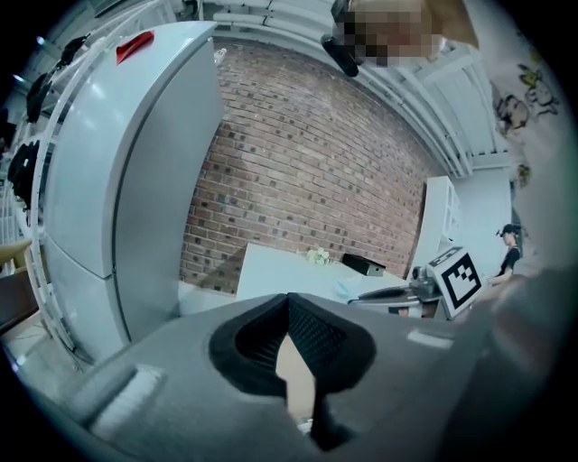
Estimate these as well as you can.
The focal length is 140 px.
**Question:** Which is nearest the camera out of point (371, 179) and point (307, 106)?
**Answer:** point (307, 106)

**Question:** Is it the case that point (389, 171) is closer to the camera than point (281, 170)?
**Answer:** no

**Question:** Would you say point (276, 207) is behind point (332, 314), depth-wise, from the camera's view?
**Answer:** yes

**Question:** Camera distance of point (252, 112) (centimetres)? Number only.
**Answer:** 75.3

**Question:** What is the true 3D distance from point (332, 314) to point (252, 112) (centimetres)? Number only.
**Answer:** 112.5

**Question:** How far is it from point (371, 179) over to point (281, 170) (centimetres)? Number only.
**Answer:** 78.9

